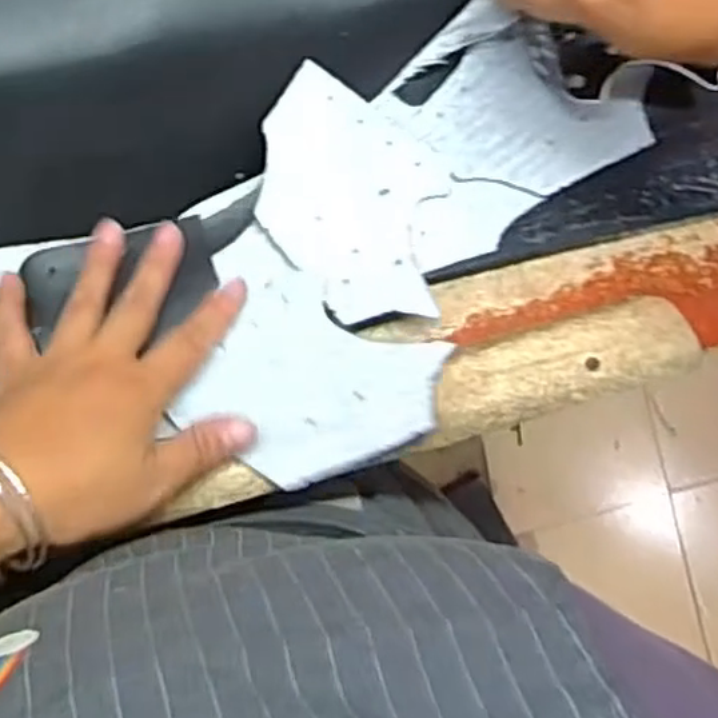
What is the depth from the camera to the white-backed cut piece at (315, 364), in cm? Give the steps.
Edges: (216, 271), (434, 405)
Real size parallel to the image plane ≈ 12.4 cm
Size in the image = √((434 - 216)² + (405 - 271)²) = 256 px
Focal length ≈ 880 px
Distance from the camera = focal length × real size / size in the image = 880 × 12.4 / 256 = 42.6 cm
